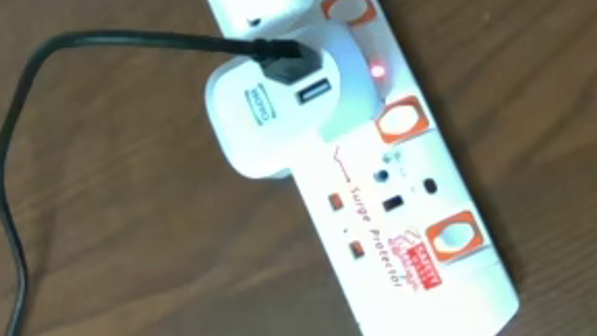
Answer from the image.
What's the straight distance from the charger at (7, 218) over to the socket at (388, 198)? 20.3 centimetres
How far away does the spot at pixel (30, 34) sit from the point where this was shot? 36.9 centimetres
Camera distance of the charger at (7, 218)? 35.9 centimetres
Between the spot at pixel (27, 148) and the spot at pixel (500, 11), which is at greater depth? The spot at pixel (27, 148)
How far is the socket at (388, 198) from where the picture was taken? 28.2 centimetres
